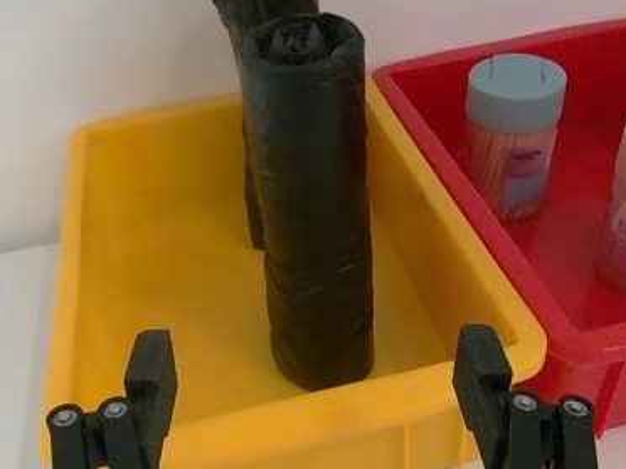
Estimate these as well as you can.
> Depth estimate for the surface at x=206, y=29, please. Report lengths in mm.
391
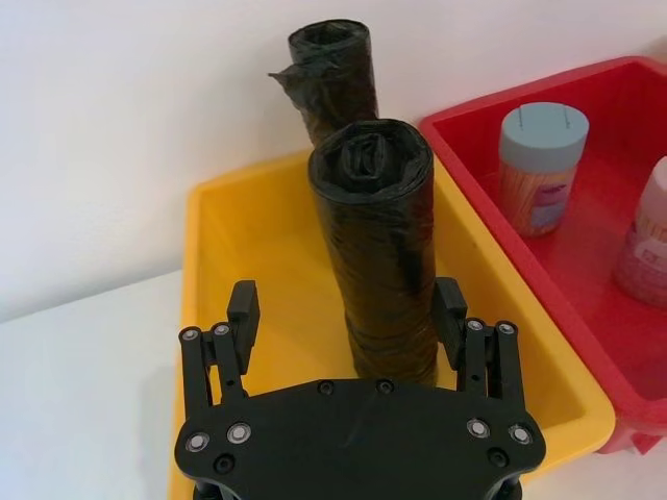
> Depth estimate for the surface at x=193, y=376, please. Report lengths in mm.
133
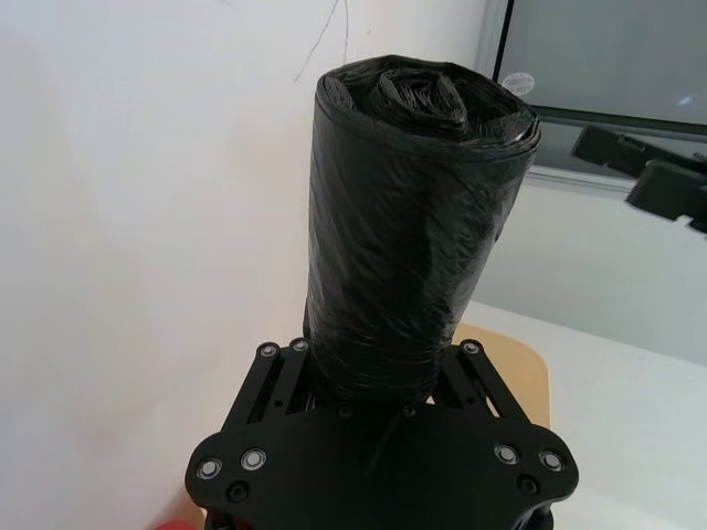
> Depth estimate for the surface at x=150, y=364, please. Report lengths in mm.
254
